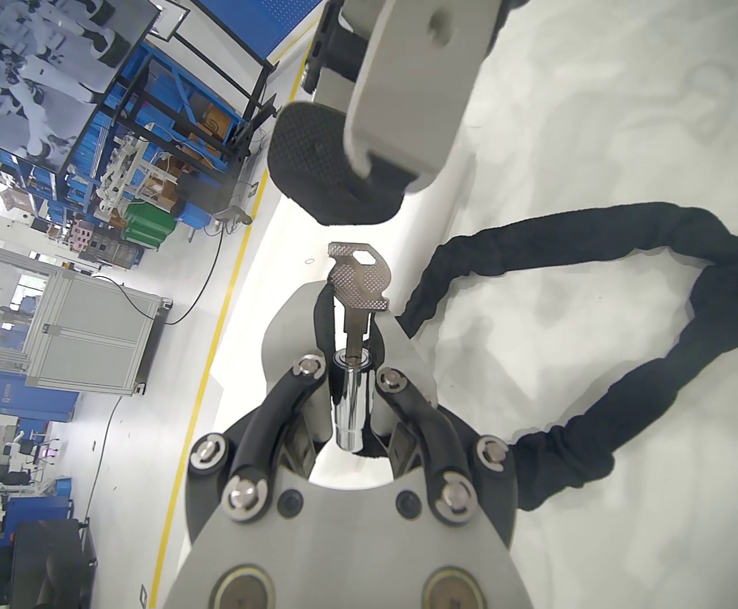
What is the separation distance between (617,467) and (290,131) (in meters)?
0.209

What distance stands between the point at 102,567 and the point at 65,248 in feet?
16.967

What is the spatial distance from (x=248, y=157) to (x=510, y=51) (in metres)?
2.833

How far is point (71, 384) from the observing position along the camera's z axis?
2.162m

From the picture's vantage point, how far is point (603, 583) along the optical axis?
0.377 feet

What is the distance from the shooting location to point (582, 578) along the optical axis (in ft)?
0.396

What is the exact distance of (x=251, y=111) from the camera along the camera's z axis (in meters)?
2.740

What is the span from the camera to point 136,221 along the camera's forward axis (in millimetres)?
3712

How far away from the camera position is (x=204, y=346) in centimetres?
196.3

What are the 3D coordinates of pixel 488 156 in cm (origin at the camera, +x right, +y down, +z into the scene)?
(11.8, -13.4, 23.4)

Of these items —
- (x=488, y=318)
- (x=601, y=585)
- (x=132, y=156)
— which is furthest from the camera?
(x=132, y=156)

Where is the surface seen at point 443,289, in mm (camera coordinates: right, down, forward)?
(68, -16, 207)

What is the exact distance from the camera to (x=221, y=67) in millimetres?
2612

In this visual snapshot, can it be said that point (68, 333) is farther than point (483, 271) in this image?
Yes

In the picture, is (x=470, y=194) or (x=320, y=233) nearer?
(x=470, y=194)

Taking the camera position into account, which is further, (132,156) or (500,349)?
(132,156)

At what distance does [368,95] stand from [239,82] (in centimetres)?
375.3

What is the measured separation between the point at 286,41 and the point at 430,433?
13.363 ft

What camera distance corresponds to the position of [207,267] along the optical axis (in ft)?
7.911

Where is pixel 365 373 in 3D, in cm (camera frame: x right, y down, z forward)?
(0.5, 2.6, 11.2)

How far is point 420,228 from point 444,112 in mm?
148

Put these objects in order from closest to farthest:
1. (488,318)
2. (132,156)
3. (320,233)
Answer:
1. (488,318)
2. (320,233)
3. (132,156)

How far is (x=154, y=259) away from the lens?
414.5cm
